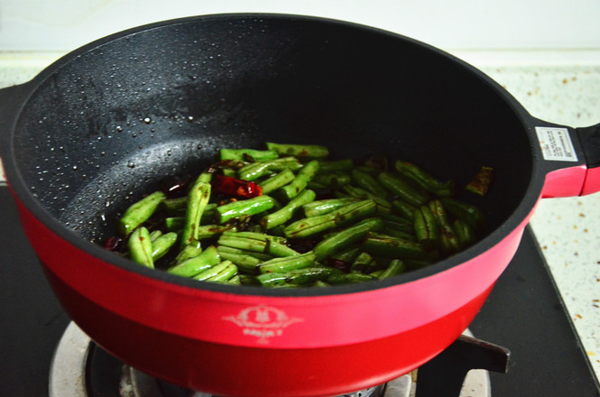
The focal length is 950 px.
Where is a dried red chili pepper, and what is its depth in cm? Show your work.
Pixel: (235, 187)
Opposite edges: (212, 181), (262, 192)
Size in the image = √((262 - 212)² + (192 - 181)²) = 51 px
Physical size ≈ 2.9 cm
Distance = focal length × physical size / size in the image = 950 × 2.9 / 51 = 54.0 cm
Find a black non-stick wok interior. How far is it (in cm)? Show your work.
Pixel: (252, 106)
Opposite edges: (21, 117), (512, 103)
Size in the image = √((512 - 21)² + (117 - 103)²) = 491 px
Physical size ≈ 29.4 cm
Distance = focal length × physical size / size in the image = 950 × 29.4 / 491 = 56.9 cm
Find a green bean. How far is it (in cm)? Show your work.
Pixel: (330, 219)
Opposite edges: (285, 234), (374, 206)
Size in the image = √((374 - 285)² + (234 - 206)²) = 93 px
Physical size ≈ 5.3 cm
Distance = focal length × physical size / size in the image = 950 × 5.3 / 93 = 54.1 cm
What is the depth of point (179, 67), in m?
0.57
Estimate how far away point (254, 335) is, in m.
0.39
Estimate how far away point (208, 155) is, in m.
0.60
